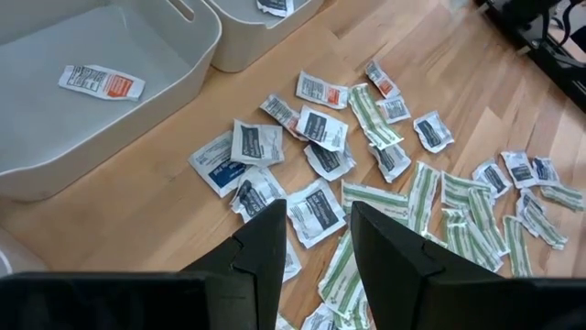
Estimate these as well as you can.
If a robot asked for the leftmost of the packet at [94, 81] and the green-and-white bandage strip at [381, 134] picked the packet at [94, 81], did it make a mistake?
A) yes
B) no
B
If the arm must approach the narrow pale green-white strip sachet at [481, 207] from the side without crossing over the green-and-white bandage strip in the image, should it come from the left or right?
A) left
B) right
B
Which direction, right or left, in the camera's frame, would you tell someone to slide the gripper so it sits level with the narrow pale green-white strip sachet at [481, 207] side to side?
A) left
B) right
B
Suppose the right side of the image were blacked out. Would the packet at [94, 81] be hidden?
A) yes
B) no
B
